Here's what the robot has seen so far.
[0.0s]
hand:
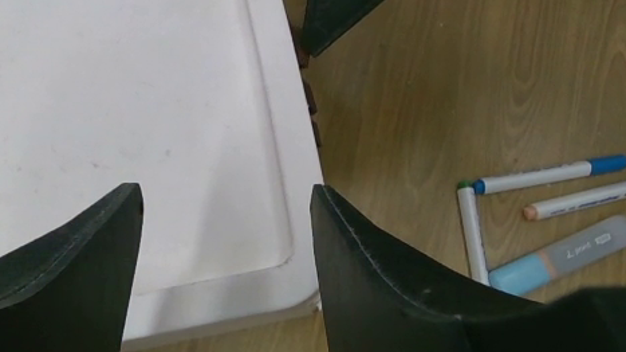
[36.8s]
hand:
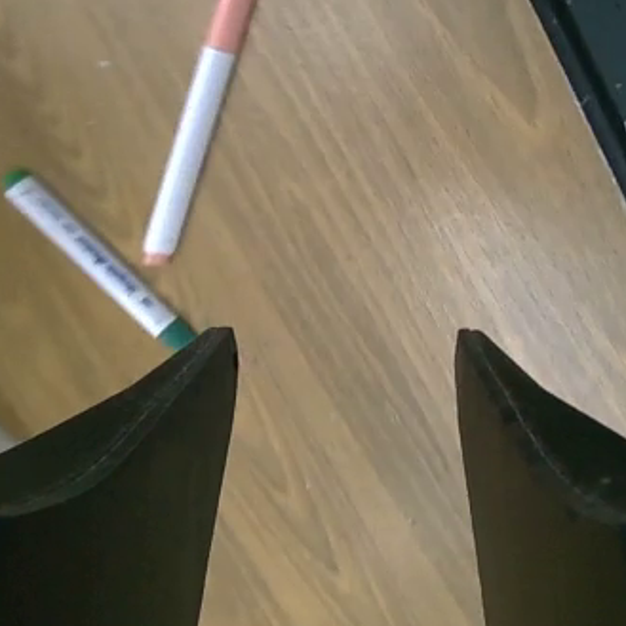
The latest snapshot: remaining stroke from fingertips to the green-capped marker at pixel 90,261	11 centimeters
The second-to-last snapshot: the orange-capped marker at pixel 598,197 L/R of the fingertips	Right
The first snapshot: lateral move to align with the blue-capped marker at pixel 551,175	Right: 25 centimeters
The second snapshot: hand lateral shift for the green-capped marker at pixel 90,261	Left: 11 centimeters
